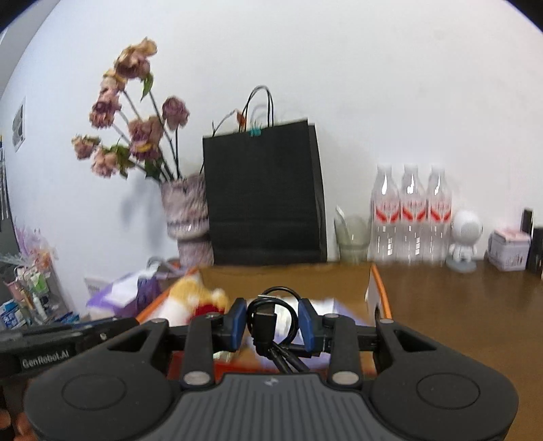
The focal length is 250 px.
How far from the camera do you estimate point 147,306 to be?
1.421 ft

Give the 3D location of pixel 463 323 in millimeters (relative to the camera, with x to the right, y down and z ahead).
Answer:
(306, 126, 303)

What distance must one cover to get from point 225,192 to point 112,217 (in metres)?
0.612

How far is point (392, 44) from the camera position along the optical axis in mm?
394

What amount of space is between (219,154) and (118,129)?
0.508 m

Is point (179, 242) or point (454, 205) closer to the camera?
point (454, 205)

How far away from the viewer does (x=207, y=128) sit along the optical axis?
611 millimetres

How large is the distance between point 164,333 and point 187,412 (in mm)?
44

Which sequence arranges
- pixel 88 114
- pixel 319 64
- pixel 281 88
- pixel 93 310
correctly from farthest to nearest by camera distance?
1. pixel 88 114
2. pixel 281 88
3. pixel 319 64
4. pixel 93 310

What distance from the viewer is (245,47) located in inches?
19.71

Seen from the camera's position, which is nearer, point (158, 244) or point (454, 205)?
point (454, 205)

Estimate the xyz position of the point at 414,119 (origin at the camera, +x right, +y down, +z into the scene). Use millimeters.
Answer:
(320, -280, 450)

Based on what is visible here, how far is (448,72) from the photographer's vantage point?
37.1cm

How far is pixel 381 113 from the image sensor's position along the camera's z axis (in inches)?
18.59

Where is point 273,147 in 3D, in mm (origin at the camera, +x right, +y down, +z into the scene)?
(3, -194, 478)

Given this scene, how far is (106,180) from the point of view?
0.805 m

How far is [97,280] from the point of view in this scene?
3.418 feet

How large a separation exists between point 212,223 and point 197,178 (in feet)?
0.386

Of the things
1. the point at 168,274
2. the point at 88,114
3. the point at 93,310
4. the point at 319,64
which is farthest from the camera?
the point at 88,114

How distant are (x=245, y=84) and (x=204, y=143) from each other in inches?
7.65

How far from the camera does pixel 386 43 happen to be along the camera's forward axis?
1.307ft

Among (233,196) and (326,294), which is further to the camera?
(233,196)

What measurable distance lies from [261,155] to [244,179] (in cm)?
6.2
